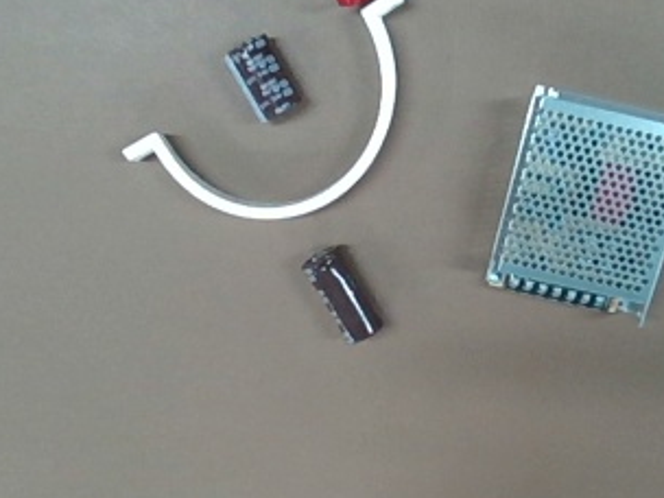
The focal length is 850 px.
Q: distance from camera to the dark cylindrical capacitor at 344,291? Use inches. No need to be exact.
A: I'd estimate 22in.
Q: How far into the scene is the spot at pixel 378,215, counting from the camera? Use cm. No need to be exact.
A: Around 56cm.
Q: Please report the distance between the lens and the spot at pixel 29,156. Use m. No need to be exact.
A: Around 0.58m.
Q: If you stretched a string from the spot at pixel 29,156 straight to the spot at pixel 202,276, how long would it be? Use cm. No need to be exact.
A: It's about 14cm.
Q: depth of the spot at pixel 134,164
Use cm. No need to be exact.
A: About 57cm.
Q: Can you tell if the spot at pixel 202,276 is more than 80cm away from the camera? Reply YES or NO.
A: NO
